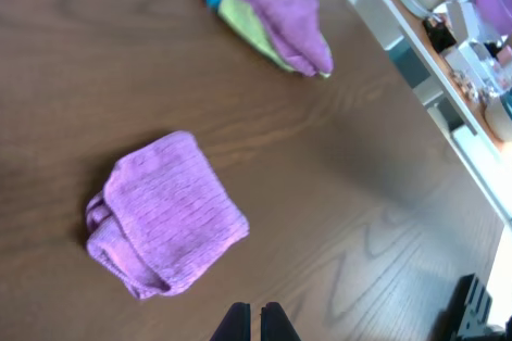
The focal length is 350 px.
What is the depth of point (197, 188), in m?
0.33
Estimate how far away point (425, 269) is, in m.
0.60
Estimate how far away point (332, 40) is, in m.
0.76
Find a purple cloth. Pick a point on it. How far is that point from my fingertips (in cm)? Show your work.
Where the fingertips would meet: at (248, 319), depth ≈ 9.5 cm
Purple cloth: at (166, 222), depth ≈ 31.0 cm
Forward = object depth − fingertip depth = 31.0 − 9.5 = 21.5 cm
Right of the fingertips ≈ -7.4 cm
Down from the fingertips ≈ -1.0 cm
Straight-line distance = √(forward² + right² + down²) = √(21.5² + (-7.4)² + (-1.0)²) = 22.8 cm
